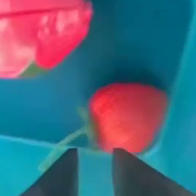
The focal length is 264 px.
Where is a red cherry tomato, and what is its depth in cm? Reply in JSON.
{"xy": [129, 116], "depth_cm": 13.5}
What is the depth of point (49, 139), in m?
0.19
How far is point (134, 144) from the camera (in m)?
0.14
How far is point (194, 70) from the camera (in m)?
0.14
